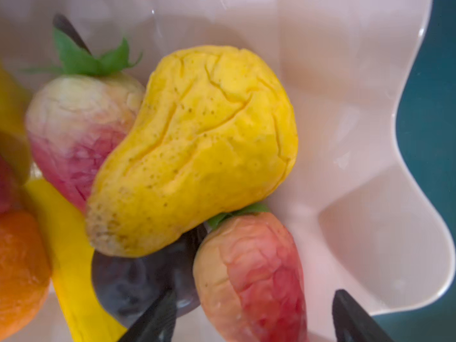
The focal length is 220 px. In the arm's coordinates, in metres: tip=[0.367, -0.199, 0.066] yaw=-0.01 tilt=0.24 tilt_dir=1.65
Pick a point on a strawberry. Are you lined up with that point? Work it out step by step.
Strawberry: at (249, 263)
Spot straight below the gripper: (252, 309)
Offset right in the image: about -0.001 m
Offset up in the image: about 0.025 m
Image right, in the arm's axes = (cos(yaw), sin(yaw)) = (cos(-0.01), sin(-0.01)) = (1.000, -0.010)
Image up, in the arm's axes = (-sin(yaw), cos(yaw)) = (0.010, 1.000)
Move = offset right * image right + offset up * image up = -0.001 * (1.000, -0.010) + 0.025 * (0.010, 1.000) = (-0.001, 0.025) m
Goal = tip + move = (0.367, -0.199) + (-0.001, 0.025) = (0.366, -0.174) m
Distance to move = sqrt((-0.001)^2 + 0.025^2) = 0.025 m
Lined up (within 0.02 m)? 0.025 >= 0.02, so no
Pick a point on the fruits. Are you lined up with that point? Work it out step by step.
Fruits: at (195, 146)
Spot straight below the gripper: (252, 309)
Offset right in the image: about -0.018 m
Offset up in the image: about 0.067 m
Image right, in the arm's axes = (cos(yaw), sin(yaw)) = (cos(-0.01), sin(-0.01)) = (1.000, -0.010)
Image up, in the arm's axes = (-sin(yaw), cos(yaw)) = (0.010, 1.000)
Move = offset right * image right + offset up * image up = -0.018 * (1.000, -0.010) + 0.067 * (0.010, 1.000) = (-0.017, 0.067) m
Goal = tip + move = (0.367, -0.199) + (-0.017, 0.067) = (0.350, -0.132) m
Distance to move = sqrt((-0.017)^2 + 0.067^2) = 0.069 m
Lined up (within 0.02 m)? 0.069 >= 0.02, so no
